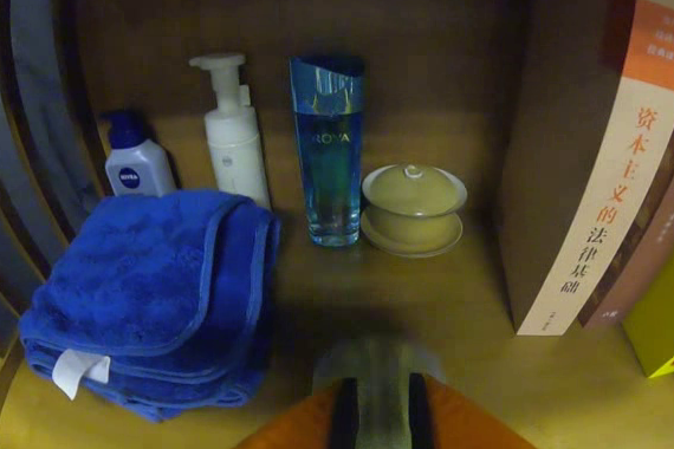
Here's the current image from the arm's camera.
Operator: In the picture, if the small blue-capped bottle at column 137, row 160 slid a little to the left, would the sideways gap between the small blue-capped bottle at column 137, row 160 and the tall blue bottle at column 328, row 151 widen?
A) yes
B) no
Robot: A
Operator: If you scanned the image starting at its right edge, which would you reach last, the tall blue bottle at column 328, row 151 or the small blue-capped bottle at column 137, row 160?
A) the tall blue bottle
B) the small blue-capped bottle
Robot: B
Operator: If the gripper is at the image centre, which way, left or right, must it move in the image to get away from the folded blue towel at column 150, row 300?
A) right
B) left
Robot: A
